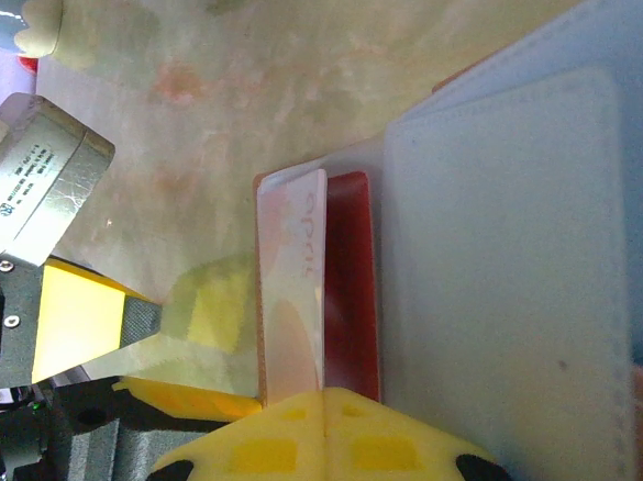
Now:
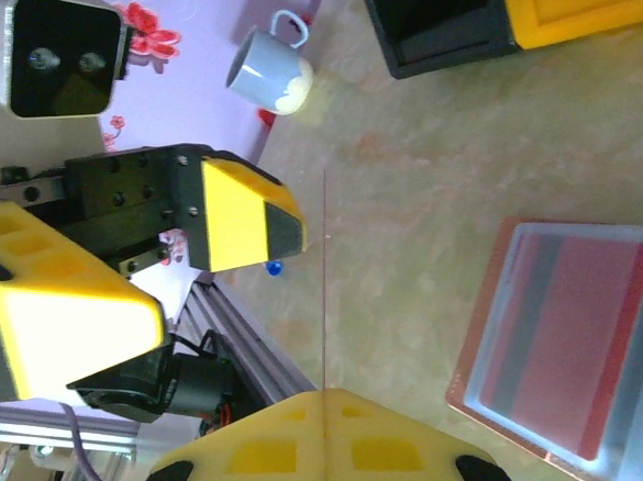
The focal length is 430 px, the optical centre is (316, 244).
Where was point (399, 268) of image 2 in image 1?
[184, 260]
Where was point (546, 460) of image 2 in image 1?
out of view
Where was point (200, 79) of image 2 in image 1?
out of view
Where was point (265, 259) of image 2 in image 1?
moved
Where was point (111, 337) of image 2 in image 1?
out of view
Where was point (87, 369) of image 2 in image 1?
out of view
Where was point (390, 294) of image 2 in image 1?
[180, 300]
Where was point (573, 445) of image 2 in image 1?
out of view
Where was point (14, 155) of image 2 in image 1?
out of view
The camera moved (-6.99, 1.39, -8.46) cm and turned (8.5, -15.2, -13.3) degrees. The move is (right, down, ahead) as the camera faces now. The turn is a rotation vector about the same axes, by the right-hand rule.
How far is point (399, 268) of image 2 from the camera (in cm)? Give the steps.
Same point in image 1: (184, 260)
Lens distortion: small
Corrected for the turn = (184, 260) rotated by (-8.5, 15.2, 13.3) degrees = (293, 305)
Parallax in x = 293 - 399 = -106 px
Pixels from centre = 293 - 316 = -23 px
Depth = (focal length × move right - pixels from centre × move ahead) / parallax = (430 × (-6.99) - (-23) × (-8.46)) / (-106) = (-3005.7 - 194.58) / (-106) = -3200.28 / (-106) = 30.2 cm
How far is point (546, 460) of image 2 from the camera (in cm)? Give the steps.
Same point in image 1: out of view, so can't triangulate
Depth ≈ 17.2 cm
